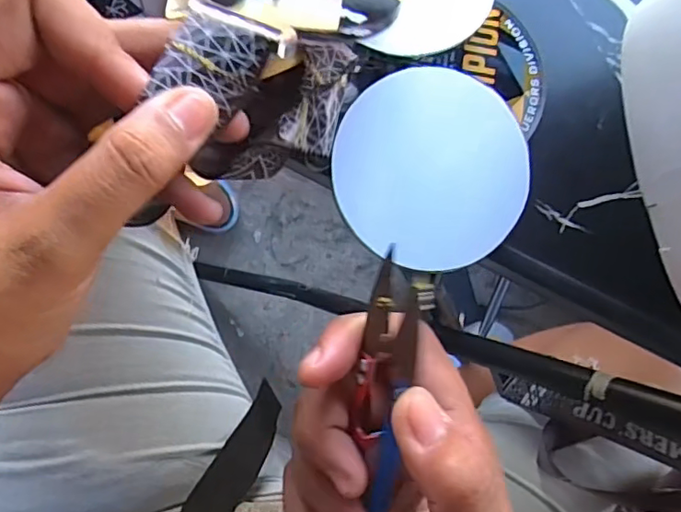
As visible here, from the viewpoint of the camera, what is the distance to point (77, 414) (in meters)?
0.36

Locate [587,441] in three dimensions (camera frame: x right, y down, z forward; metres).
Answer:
(0.200, 0.150, 0.462)

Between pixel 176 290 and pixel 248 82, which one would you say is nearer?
pixel 248 82

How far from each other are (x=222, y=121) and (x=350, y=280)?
756 mm

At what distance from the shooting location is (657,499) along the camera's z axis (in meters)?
0.38

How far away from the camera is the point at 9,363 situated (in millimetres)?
156

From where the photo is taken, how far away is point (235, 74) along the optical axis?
0.526ft

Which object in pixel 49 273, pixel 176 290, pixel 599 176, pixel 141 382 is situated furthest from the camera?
pixel 176 290

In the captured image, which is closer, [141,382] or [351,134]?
[351,134]

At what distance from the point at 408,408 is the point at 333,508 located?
59mm

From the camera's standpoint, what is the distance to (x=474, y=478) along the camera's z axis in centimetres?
14.5

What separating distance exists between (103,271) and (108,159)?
0.894ft

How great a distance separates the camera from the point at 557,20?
236 millimetres

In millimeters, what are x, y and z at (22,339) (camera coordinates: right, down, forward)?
(-85, 22, 153)

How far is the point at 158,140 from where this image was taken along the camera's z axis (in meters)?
0.14

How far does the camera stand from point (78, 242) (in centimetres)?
14.4

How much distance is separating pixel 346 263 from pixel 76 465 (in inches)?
23.80

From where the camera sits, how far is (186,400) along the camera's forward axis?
1.306 feet

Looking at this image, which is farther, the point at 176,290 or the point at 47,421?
the point at 176,290

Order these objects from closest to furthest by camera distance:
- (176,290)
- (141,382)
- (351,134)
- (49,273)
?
(49,273) → (351,134) → (141,382) → (176,290)

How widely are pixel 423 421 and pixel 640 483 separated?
39.0 cm

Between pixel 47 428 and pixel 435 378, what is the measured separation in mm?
292

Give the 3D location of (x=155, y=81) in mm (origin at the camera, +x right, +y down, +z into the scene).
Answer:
(-50, -47, 154)
